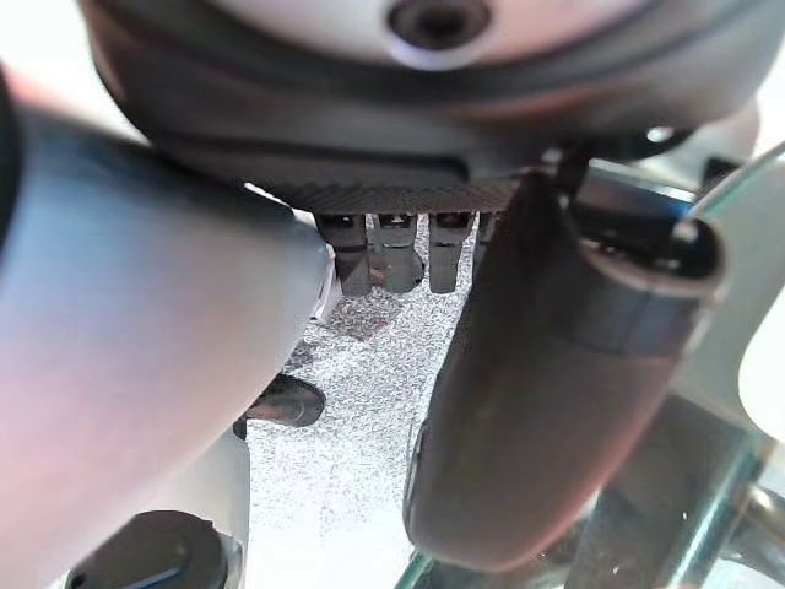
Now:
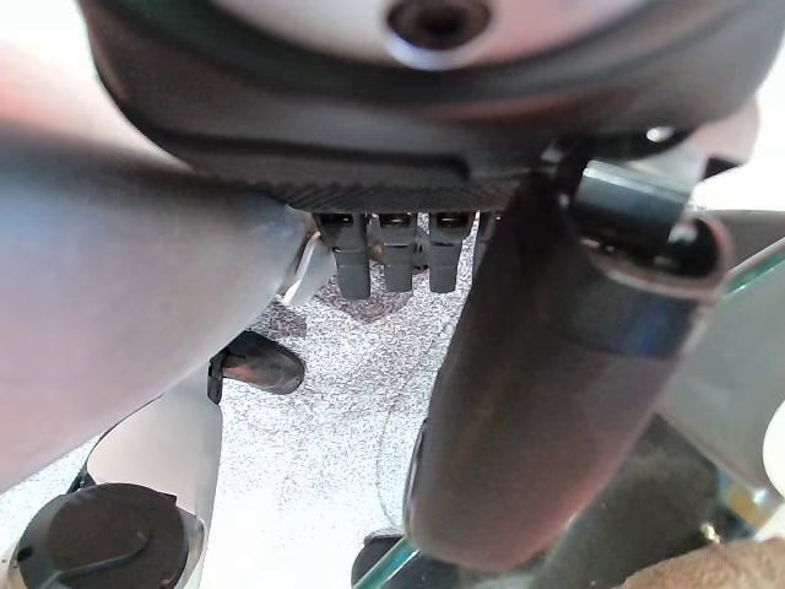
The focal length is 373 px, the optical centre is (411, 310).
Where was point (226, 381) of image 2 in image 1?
[250, 421]
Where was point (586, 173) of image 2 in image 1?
moved
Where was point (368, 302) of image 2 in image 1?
[371, 320]
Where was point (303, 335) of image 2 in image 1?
[316, 365]
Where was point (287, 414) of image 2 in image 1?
[314, 444]
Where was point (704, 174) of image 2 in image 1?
on the gripper
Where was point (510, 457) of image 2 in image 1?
on the gripper
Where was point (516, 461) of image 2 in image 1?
on the gripper
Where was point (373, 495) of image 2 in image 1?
hidden
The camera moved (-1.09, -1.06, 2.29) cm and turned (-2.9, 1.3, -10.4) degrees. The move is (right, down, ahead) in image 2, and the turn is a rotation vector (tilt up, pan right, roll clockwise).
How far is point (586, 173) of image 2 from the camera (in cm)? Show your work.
In image 1: it moved, so can't triangulate
Depth by eye ≈ 5.2 cm
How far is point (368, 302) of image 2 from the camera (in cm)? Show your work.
In image 1: (371, 320)
Lens distortion: small
Corrected for the turn = (371, 320) rotated by (2.9, -1.3, 10.4) degrees = (363, 293)
Disparity in y = 293 − 302 = -9 px, too small to triangulate
Depth by eye ≈ 54.5 cm
